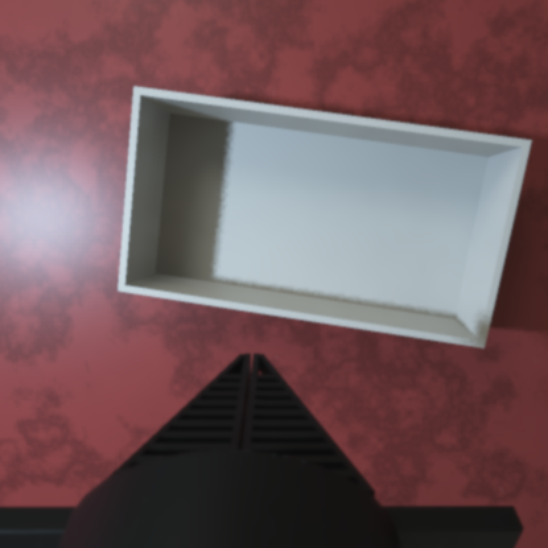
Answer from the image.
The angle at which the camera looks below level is 80°.
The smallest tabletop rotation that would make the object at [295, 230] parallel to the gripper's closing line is 8°.
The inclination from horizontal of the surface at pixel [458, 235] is 0°.
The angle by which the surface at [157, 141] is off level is 90°.
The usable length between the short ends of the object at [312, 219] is 182 mm.
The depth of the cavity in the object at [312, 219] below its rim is 45 mm.
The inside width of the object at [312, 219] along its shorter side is 94 mm.
